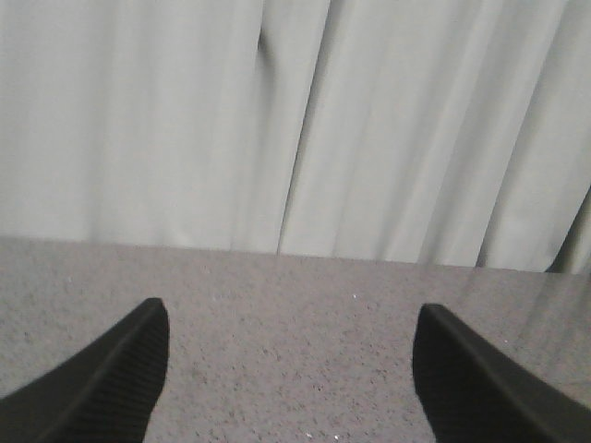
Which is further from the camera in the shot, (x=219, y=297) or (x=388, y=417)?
(x=219, y=297)

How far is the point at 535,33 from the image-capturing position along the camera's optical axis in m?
0.68

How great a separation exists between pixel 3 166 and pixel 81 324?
8.26 inches

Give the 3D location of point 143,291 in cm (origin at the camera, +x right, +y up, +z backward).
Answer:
(-17.0, -9.8, -50.9)

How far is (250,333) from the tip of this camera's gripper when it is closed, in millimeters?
386

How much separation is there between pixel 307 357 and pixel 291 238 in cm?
23.3

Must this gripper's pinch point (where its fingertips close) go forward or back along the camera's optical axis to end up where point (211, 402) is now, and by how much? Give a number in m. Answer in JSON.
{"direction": "forward", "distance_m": 0.272}

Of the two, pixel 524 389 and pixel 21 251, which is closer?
pixel 524 389

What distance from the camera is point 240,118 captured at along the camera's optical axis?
0.59 m

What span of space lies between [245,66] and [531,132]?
513mm

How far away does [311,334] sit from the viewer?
0.51m

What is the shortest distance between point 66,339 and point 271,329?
0.20 m

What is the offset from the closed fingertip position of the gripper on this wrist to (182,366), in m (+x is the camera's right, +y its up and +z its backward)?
(-0.103, -0.116, -0.301)

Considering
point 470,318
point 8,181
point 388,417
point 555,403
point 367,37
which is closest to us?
point 555,403

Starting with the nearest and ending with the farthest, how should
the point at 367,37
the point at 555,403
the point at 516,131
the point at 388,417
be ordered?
1. the point at 555,403
2. the point at 388,417
3. the point at 367,37
4. the point at 516,131

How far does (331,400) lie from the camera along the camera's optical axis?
0.42 meters

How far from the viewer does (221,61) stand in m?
0.55

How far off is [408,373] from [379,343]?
0.05 metres

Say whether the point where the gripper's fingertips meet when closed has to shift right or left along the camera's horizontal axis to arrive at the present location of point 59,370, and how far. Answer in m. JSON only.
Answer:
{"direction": "left", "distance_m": 0.039}

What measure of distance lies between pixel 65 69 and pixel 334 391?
0.44 metres

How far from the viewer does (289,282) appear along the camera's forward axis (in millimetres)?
604

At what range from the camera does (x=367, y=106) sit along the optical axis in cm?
63.8

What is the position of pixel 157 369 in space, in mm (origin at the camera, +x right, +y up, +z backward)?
(-31, -37, -101)

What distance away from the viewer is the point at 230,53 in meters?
0.55

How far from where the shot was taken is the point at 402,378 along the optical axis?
477mm

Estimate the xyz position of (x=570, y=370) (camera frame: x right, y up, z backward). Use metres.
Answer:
(0.344, -0.210, -0.577)
